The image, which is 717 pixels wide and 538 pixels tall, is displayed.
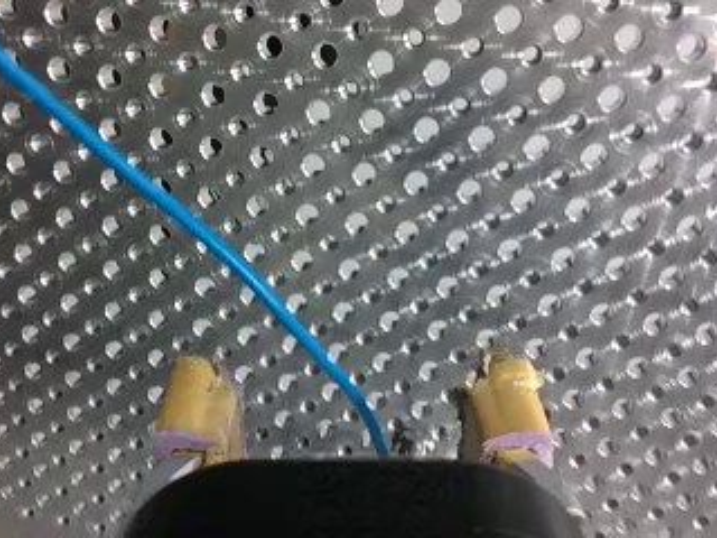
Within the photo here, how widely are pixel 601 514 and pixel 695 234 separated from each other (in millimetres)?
133

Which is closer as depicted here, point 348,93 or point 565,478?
point 348,93

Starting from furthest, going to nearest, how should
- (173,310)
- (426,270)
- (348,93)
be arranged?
(173,310), (426,270), (348,93)

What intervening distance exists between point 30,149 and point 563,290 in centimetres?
21.8

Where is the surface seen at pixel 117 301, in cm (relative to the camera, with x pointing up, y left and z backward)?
(-1.4, 10.5, -29.2)

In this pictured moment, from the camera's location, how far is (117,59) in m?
0.25

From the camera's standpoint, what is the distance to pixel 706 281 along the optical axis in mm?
253

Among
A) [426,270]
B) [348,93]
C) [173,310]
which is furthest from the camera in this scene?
[173,310]

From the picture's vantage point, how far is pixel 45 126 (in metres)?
0.27

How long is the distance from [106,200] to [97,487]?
15.4cm

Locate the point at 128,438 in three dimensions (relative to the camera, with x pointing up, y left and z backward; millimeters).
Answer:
(-81, 110, -320)

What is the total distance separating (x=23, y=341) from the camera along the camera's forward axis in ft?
1.00

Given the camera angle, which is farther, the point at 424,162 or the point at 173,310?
the point at 173,310

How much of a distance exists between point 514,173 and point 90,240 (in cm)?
17.5

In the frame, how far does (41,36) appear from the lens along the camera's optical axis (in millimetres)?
252

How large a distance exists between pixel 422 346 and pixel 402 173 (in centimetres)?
7.3

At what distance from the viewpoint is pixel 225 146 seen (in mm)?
258

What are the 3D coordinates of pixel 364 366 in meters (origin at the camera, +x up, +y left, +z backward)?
(-0.042, -0.002, -0.287)

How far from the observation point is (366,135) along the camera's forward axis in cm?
24.9

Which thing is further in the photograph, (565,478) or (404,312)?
(565,478)

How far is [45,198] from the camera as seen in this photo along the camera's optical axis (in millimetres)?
277

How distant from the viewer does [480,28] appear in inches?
9.08

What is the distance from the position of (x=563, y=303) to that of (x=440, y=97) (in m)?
0.09
